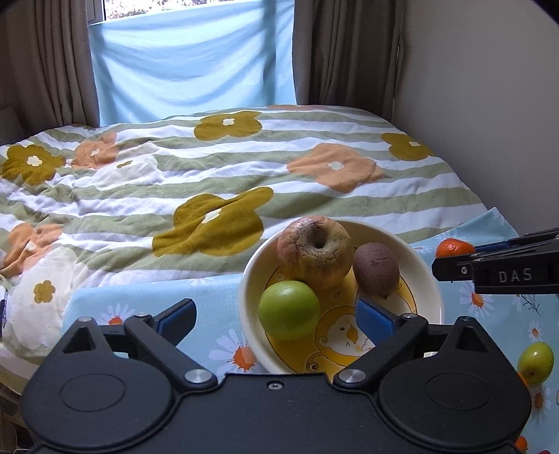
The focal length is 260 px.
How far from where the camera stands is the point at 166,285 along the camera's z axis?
0.273 metres

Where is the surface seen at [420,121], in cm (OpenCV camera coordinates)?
(71.3, -59.2, 103.4)

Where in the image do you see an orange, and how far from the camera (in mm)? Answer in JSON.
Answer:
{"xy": [454, 248], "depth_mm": 171}

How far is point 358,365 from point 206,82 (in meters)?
1.481

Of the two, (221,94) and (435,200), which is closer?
(435,200)

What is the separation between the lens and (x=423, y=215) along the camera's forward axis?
0.597m

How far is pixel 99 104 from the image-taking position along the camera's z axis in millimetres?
1075

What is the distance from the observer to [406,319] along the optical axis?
0.308 ft

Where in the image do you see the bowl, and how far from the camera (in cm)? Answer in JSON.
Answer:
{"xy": [424, 279], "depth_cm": 24.1}

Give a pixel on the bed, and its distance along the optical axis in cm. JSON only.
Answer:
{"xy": [244, 167], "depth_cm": 74.8}

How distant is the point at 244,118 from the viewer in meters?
0.954

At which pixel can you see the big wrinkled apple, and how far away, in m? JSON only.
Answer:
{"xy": [314, 253], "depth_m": 0.223}

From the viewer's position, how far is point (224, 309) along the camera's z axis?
253mm

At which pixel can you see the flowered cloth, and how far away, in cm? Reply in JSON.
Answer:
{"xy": [139, 300], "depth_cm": 25.5}

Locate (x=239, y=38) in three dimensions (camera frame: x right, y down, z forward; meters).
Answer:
(-0.185, -1.061, 1.039)

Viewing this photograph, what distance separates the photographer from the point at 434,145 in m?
0.989

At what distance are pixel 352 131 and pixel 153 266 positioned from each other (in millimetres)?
874

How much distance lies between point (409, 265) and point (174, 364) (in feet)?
0.859

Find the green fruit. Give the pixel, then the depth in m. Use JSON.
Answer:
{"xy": [289, 310], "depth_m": 0.199}

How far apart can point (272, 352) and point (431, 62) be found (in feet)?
4.282

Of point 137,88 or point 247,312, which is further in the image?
point 137,88

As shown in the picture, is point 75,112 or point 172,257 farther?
point 75,112

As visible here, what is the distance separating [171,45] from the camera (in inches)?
38.48
